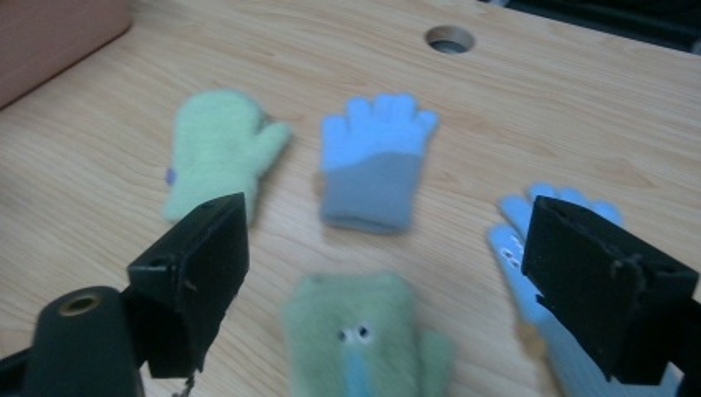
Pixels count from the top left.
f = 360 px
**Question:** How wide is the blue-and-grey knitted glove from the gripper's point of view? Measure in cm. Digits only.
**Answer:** 7.1

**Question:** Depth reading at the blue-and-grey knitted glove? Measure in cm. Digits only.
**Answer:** 24.9

